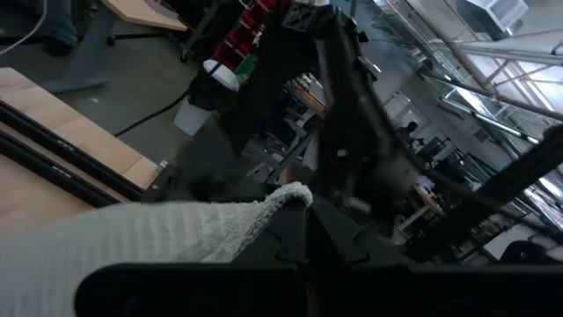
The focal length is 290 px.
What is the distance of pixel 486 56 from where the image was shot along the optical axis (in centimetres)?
395.8

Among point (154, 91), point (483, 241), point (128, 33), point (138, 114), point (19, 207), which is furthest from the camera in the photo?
point (483, 241)

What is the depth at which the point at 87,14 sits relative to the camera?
8.095 feet

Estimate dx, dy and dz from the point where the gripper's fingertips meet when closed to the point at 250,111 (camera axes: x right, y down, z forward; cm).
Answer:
(-5.7, -9.0, 29.4)

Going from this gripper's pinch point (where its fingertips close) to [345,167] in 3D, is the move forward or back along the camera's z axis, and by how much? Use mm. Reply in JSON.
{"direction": "forward", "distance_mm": 100}

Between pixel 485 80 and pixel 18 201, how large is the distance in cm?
526.1

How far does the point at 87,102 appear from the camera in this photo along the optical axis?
79.56 inches

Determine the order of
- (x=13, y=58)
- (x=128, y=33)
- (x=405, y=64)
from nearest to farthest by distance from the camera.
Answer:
(x=13, y=58) < (x=128, y=33) < (x=405, y=64)

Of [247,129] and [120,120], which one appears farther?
[120,120]

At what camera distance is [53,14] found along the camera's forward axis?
82.07 inches

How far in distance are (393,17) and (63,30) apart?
14.142 feet

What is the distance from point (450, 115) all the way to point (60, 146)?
17.244ft

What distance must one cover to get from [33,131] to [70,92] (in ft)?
6.334

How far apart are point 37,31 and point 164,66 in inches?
59.23

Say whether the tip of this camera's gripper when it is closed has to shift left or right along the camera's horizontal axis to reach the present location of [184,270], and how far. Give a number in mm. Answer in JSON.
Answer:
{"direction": "left", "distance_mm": 22}

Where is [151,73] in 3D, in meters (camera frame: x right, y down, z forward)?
(-1.457, -0.969, 3.130)

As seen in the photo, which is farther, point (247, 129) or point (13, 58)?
point (13, 58)

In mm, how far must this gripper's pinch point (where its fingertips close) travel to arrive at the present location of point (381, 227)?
135

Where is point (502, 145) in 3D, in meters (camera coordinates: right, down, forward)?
(3.514, -0.248, 4.516)

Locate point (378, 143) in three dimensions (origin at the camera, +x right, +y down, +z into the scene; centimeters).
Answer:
(6.8, -1.2, 20.4)

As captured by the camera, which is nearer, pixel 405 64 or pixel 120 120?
pixel 120 120

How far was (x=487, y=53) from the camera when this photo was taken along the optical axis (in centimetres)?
379.2

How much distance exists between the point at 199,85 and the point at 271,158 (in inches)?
34.97

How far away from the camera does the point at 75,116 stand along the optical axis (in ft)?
1.850

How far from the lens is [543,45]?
10.503 ft

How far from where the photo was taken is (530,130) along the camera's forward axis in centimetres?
425.0

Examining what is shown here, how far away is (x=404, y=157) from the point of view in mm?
220
